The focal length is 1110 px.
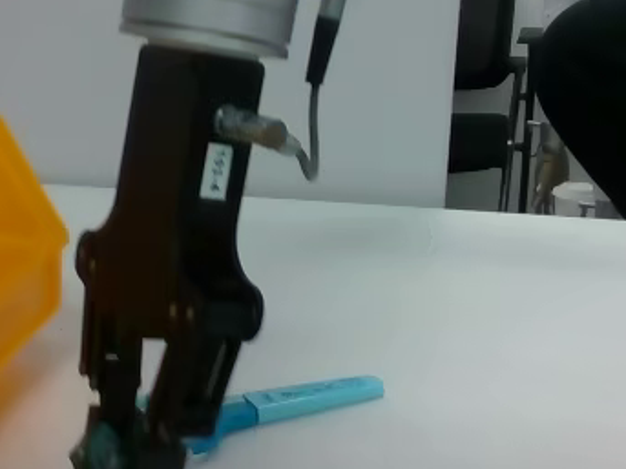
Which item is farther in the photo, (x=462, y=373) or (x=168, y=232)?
(x=462, y=373)

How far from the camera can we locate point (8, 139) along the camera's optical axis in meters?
0.52

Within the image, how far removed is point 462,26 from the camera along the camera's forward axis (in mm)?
2609

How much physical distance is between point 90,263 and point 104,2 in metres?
0.52

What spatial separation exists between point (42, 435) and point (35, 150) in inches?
16.88

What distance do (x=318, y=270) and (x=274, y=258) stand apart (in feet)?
0.11

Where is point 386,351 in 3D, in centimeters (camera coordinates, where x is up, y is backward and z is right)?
(-5.9, -57.0, 3.6)

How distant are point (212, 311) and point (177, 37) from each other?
7.7 cm

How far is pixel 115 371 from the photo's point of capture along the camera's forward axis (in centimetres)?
34.0

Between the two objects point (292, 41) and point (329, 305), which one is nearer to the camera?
point (329, 305)

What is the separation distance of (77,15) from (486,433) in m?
0.48

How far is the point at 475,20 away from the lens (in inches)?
102.39

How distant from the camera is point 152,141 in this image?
313mm

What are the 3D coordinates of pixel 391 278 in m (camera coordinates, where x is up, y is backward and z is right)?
(-0.026, -0.672, 0.046)

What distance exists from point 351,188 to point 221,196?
51.9 cm

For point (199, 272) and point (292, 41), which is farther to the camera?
point (292, 41)

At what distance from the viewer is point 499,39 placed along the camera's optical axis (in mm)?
2614

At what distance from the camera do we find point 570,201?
83.60 inches

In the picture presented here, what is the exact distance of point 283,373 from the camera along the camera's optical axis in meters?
0.54

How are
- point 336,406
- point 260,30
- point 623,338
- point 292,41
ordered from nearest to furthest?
1. point 260,30
2. point 336,406
3. point 623,338
4. point 292,41

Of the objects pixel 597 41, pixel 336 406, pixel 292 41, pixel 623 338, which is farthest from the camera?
pixel 597 41

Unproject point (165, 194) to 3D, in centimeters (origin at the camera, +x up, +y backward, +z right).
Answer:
(1.1, -31.2, -4.2)

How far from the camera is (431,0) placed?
78.5cm
